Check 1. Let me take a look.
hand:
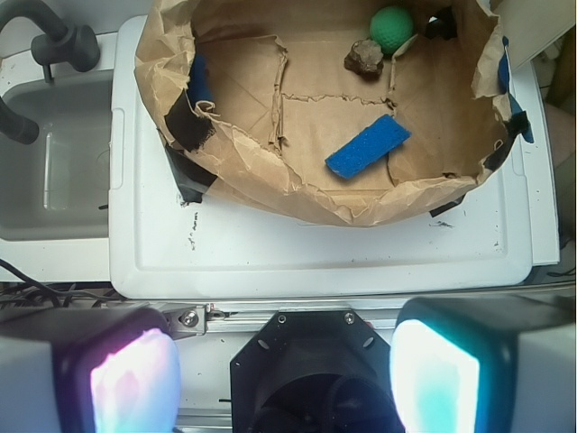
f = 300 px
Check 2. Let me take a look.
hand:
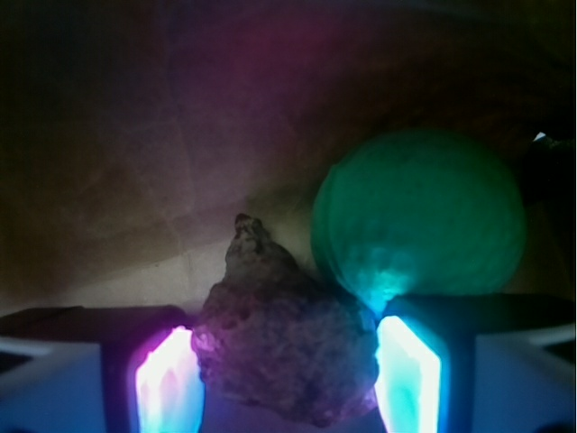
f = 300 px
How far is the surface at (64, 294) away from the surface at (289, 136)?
It's about 6.4 centimetres.

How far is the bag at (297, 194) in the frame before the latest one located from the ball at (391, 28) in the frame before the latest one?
The distance is about 21.4 centimetres.

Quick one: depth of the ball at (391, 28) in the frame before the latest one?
It's about 26.3 centimetres away.

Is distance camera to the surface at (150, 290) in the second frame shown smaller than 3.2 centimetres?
no

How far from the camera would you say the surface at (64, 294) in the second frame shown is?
Depth: 6.7 centimetres.

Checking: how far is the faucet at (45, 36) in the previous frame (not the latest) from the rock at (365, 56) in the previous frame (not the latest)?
Approximately 32.1 centimetres.

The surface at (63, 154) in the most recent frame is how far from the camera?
5.3 centimetres or so.

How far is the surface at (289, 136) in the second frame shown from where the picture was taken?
Approximately 6.0 centimetres.

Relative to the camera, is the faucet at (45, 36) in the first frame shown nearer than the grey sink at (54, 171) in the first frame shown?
yes

